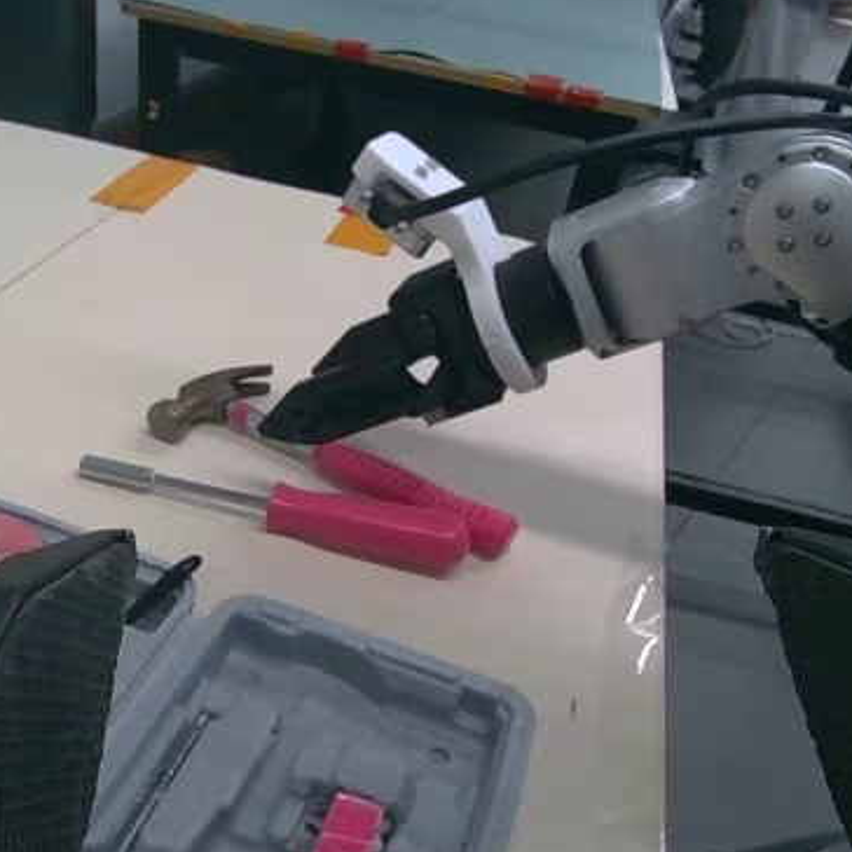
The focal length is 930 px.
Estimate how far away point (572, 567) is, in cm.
40.7
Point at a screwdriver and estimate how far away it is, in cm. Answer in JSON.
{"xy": [385, 532], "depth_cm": 38.4}
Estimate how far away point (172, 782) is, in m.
0.27
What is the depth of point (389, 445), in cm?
46.2
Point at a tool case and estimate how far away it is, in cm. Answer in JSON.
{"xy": [263, 715], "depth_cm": 29.5}
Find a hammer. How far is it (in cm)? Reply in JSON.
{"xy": [211, 399], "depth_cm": 45.2}
